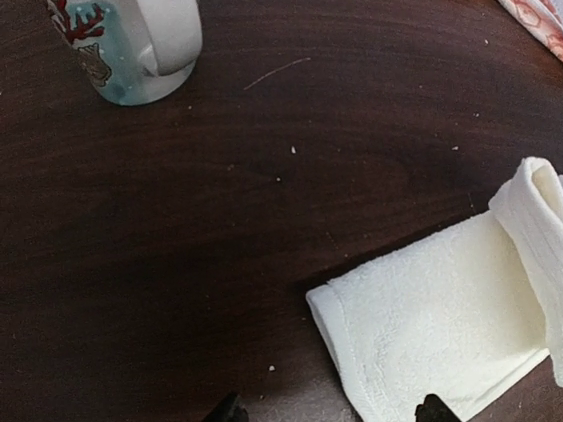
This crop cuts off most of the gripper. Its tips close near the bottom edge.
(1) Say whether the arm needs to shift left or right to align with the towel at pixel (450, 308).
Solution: Right.
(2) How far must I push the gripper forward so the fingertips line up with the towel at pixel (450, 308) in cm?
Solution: 10.2 cm.
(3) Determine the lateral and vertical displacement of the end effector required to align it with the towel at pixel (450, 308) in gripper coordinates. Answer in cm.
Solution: Right by 7.5 cm / down by 3.7 cm.
